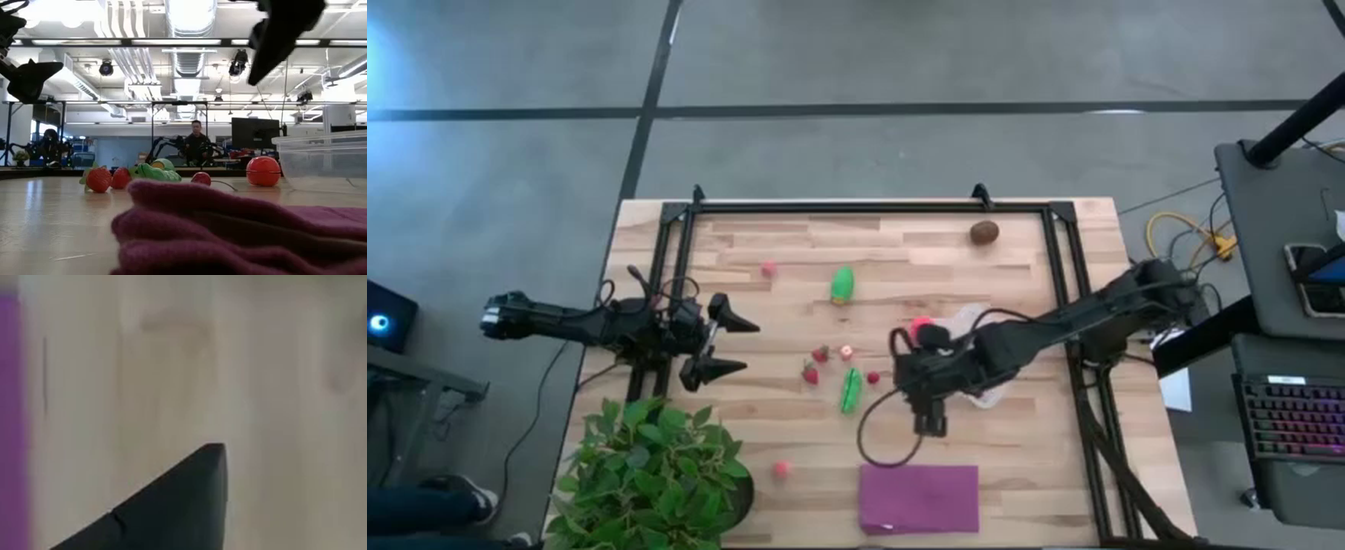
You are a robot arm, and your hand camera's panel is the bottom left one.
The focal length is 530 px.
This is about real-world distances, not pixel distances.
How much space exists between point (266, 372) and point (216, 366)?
0.023 m

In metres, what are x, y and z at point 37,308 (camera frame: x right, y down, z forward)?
(-0.066, -0.049, 0.262)

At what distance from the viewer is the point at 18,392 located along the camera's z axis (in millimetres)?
260

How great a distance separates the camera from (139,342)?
0.251 meters

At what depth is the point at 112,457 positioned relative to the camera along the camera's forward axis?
250 millimetres

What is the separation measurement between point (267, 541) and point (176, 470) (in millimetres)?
153

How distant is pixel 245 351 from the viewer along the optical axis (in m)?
0.242

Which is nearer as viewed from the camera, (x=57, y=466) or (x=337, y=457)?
(x=337, y=457)

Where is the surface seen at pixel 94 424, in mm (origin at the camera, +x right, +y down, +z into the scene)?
(-38, 5, 252)

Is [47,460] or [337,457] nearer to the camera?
[337,457]

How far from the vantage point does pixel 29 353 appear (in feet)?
0.855

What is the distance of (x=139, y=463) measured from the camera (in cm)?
24.7

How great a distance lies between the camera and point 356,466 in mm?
229

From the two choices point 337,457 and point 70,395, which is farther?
point 70,395

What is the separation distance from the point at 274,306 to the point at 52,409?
4.39 inches

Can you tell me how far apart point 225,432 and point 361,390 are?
6.5 centimetres

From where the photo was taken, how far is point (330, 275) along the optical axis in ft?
0.777

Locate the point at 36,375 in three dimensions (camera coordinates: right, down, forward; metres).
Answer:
(-0.065, -0.017, 0.259)

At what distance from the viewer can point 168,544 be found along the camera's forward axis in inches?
2.74

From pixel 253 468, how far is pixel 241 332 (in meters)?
0.062

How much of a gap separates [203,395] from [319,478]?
0.065 m
